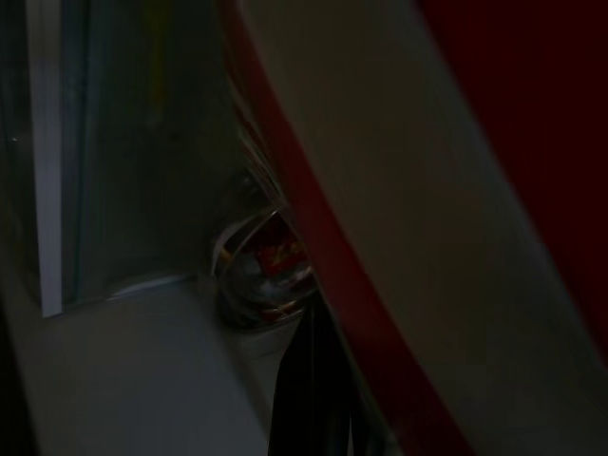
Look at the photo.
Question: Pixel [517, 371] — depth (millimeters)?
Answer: 61 millimeters.

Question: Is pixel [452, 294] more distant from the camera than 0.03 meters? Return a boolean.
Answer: True

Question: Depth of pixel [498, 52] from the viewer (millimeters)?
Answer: 64 millimeters.

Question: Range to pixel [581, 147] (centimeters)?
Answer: 6.1 centimeters.

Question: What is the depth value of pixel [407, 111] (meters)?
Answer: 0.065 meters.

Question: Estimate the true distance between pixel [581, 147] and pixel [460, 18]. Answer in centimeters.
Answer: 2.9 centimeters.

